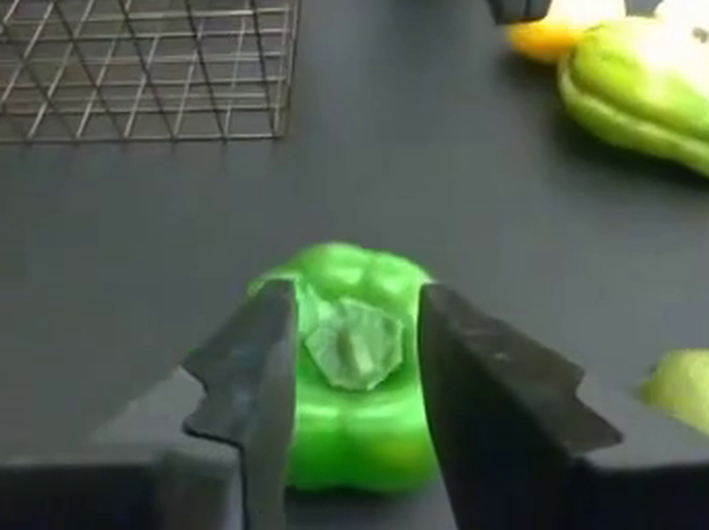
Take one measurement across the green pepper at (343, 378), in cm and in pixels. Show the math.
Actual size ≈ 7.4 cm
Endpoints: (339, 242), (347, 487)
Apparent size = √((347 − 339)² + (487 − 242)²) = 245 px
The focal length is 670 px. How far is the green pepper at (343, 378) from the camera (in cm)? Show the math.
Depth = focal length × actual size / apparent size = 670 × 7.4 / 245 = 20.2 cm
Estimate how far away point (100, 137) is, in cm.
38.2
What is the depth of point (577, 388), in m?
0.070
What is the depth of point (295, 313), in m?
0.098
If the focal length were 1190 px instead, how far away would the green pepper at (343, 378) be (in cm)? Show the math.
Depth = focal length × actual size / apparent size = 1190 × 7.4 / 245 = 35.9 cm
